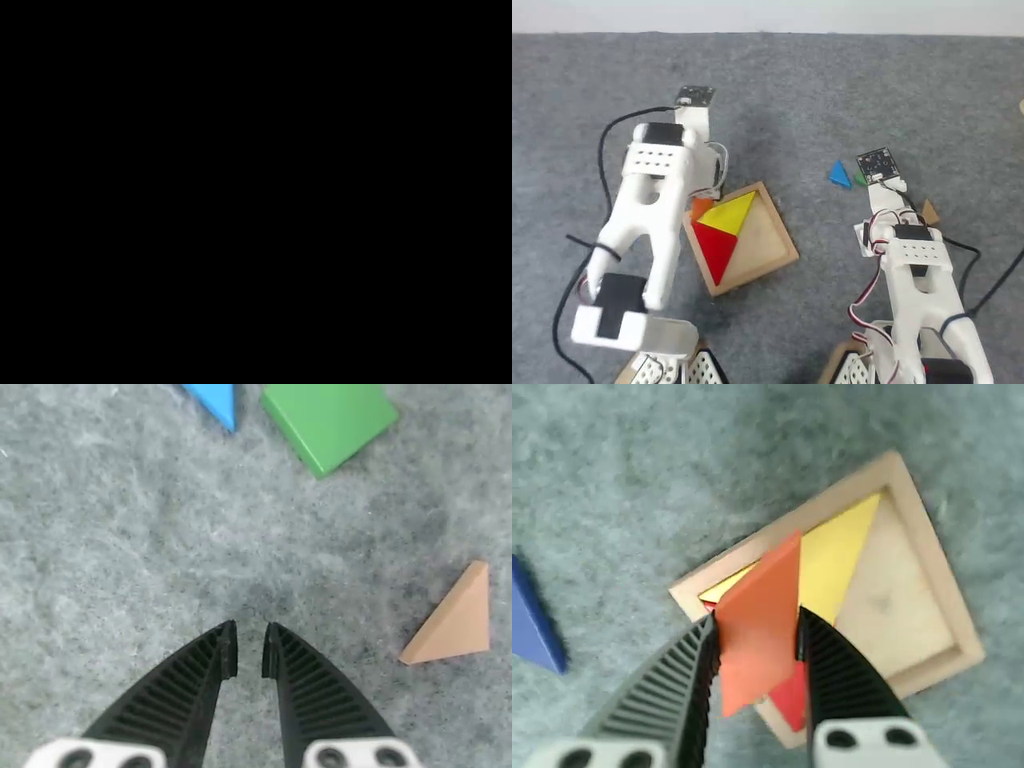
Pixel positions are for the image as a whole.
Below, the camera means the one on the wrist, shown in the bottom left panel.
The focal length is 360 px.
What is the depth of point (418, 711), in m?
0.15
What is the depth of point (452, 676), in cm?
14.8
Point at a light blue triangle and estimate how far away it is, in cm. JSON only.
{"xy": [215, 396], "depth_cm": 12.0}
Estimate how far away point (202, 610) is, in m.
0.13
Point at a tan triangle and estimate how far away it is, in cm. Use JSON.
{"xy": [452, 619], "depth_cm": 13.6}
